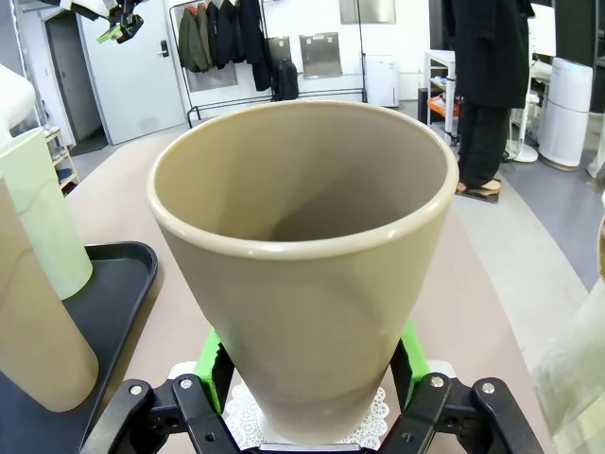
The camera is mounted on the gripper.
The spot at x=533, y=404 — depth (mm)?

~160 millimetres.

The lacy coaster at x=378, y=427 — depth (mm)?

~170 millimetres.

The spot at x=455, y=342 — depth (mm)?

~209 millimetres.

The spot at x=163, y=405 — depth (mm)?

~90 millimetres.

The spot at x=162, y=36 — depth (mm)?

~3163 millimetres.

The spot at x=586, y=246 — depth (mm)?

~1410 millimetres.

